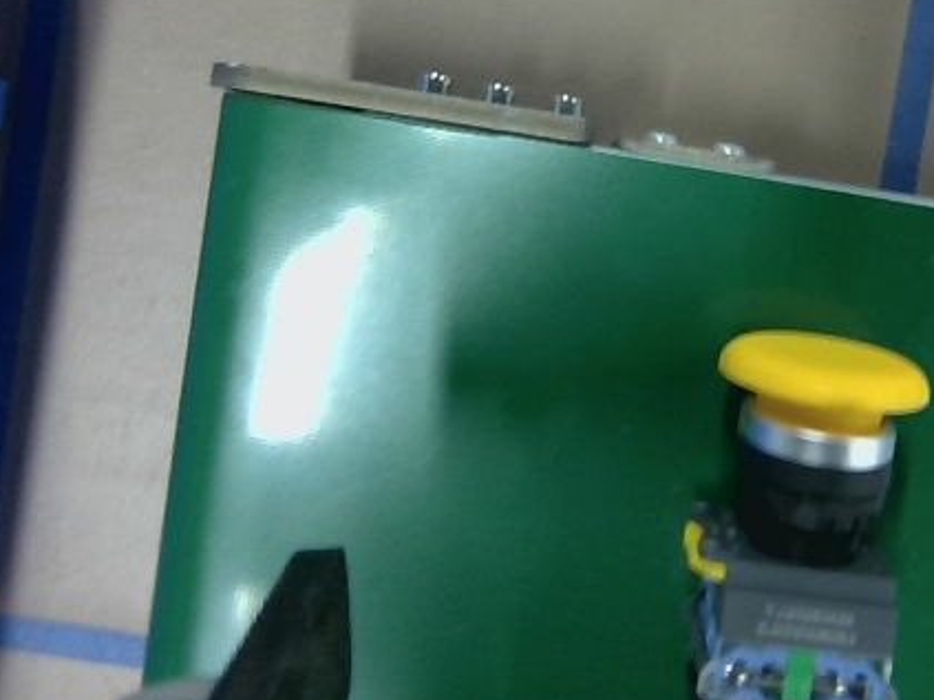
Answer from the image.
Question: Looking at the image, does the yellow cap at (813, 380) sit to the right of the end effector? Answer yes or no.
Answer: yes

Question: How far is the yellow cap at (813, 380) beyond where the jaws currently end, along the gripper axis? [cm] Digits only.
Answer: 5.2

